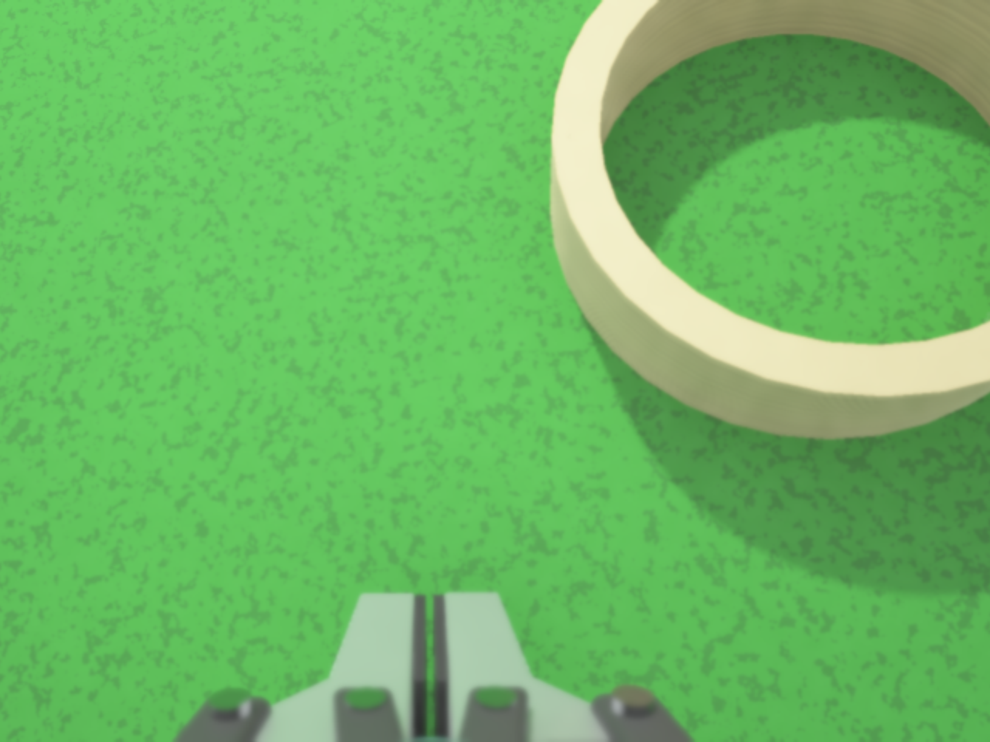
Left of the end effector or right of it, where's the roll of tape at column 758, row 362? I'd say right.
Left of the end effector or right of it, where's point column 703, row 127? I'd say right.
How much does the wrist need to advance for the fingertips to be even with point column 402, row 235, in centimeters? 4.4 cm ahead.
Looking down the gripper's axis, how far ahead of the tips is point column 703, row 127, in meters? Something like 0.046 m.
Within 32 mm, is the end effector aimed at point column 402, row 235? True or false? False
